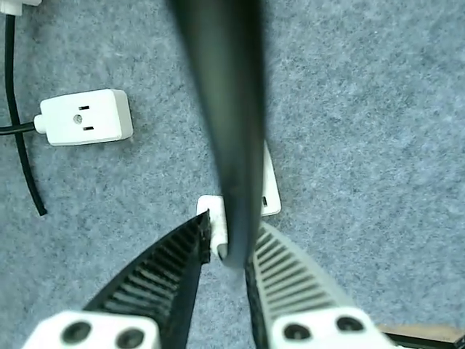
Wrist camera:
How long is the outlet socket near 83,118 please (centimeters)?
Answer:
5.6
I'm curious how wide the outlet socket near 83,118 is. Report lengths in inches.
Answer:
1.1
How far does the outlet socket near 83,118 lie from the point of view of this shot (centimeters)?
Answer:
18.8
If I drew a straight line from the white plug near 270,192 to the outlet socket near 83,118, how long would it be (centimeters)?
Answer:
11.7
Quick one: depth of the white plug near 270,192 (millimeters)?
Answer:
201
